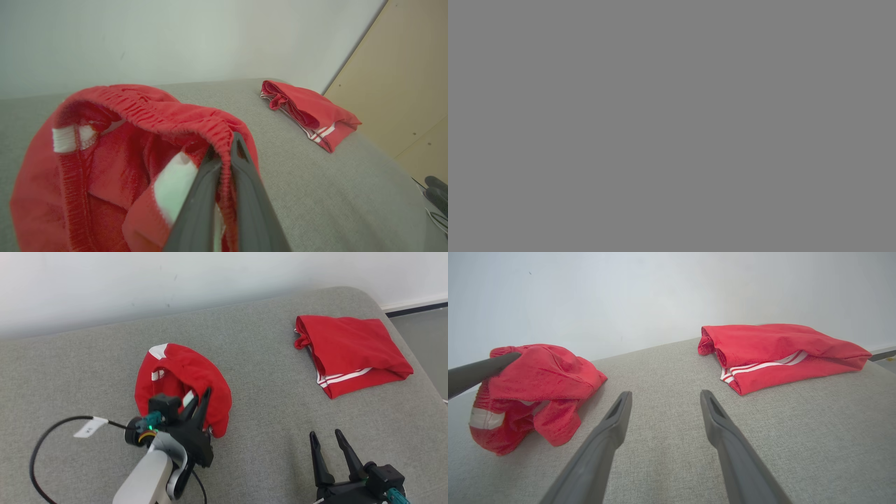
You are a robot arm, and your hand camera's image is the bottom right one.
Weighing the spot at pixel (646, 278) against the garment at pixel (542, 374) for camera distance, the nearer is the garment at pixel (542, 374).
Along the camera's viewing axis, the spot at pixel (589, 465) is 2.4 inches out.
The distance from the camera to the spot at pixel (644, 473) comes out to 6.7 inches.
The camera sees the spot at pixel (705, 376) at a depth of 10.6 inches.
